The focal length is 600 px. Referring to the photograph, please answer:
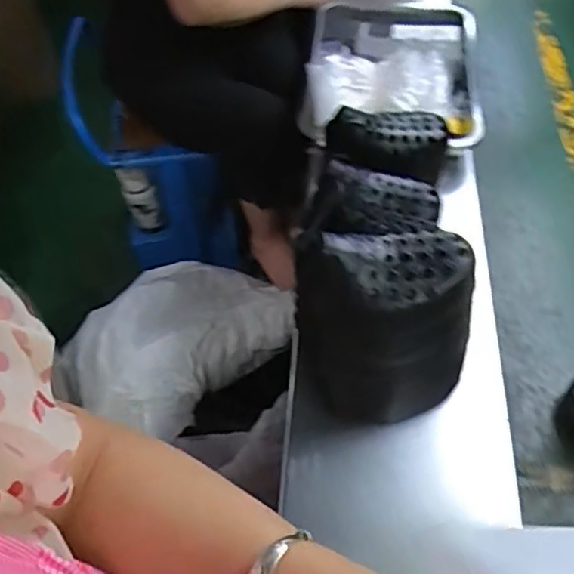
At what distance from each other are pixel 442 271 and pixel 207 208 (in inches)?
32.04

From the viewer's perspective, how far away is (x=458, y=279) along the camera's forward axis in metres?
0.517

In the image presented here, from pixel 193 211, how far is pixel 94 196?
47.5 centimetres

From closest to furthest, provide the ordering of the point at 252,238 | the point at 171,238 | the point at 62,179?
1. the point at 252,238
2. the point at 171,238
3. the point at 62,179

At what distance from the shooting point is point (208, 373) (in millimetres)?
1044

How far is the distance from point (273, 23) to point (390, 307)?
694mm

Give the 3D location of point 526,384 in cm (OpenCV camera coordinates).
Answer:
(27.6, 11.3, 68.6)

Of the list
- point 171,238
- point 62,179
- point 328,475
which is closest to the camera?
point 328,475

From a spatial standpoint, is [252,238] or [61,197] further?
[61,197]

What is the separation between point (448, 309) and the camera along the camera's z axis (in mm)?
520

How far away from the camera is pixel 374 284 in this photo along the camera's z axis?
1.678ft

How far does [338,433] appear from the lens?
0.656 metres

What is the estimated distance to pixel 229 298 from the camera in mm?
1128

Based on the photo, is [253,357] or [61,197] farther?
[61,197]

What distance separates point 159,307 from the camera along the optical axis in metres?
1.103

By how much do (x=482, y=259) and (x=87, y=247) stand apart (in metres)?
1.314

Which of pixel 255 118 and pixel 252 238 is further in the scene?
pixel 252 238

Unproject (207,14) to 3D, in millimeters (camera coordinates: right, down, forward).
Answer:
(-128, -436, 954)

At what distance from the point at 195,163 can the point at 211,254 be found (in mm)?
266

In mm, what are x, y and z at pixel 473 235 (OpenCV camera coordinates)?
(247, -68, 785)

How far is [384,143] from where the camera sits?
0.698 m

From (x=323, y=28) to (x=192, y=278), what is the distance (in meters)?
0.525

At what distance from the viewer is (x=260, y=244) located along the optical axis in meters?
1.233
